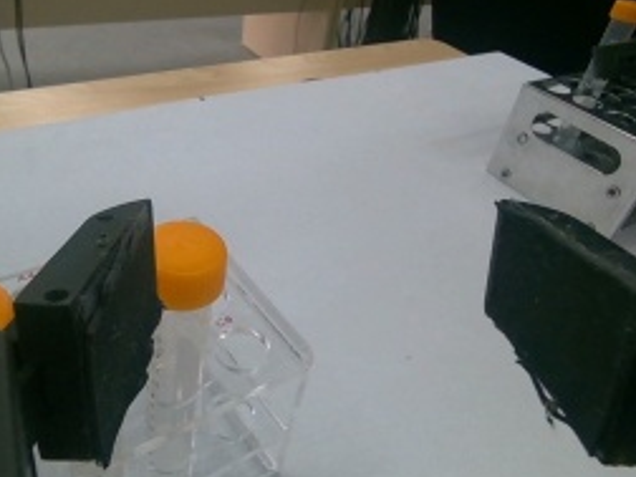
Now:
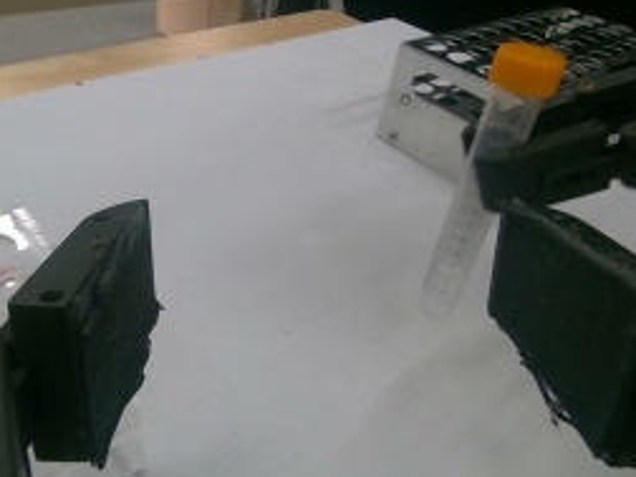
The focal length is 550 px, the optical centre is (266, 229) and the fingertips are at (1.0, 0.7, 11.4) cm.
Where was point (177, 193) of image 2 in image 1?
[299, 215]
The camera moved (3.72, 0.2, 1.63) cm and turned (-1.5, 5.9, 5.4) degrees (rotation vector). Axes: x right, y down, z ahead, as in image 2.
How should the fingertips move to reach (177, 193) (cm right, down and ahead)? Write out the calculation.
Same point in image 1: (299, 215)
Lens distortion: small
Corrected for the turn = (299, 215) rotated by (1.5, -5.9, -5.4) degrees = (240, 200)
Disparity in x = 240 - 177 = 63 px
Pixels from centre = 240 - 266 = -26 px
Depth = (focal length * move right - pixels from centre * move ahead) / disparity = (550 * 3.72 - (-26) * 1.63) / 63 = (2046 - (-42.38)) / 63 = 2088.38 / 63 = 33.1 cm
Right of the camera = (x - centre x) * depth / focal length = (177 - 266) * 33.1 / 550 = -5.4 cm
Down from the camera = (y - centre y) * depth / focal length = (193 - 229) * 33.1 / 550 = -2.2 cm
Offset = (right, down, depth) - fingertips = (-5.4, -2.2, 33.1) - (1.0, 0.7, 11.4) = (-6.4, -2.9, 21.7) cm
Between the fingers? no
